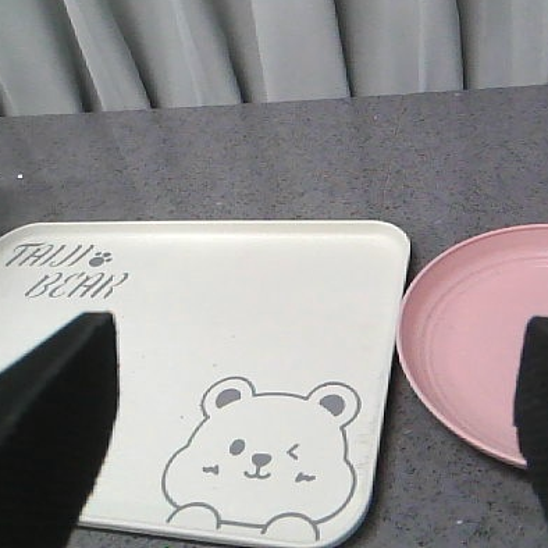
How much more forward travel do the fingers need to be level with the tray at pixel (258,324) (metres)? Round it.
Approx. 0.33 m
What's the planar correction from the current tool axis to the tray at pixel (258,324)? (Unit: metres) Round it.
Left: 0.04 m; down: 0.20 m
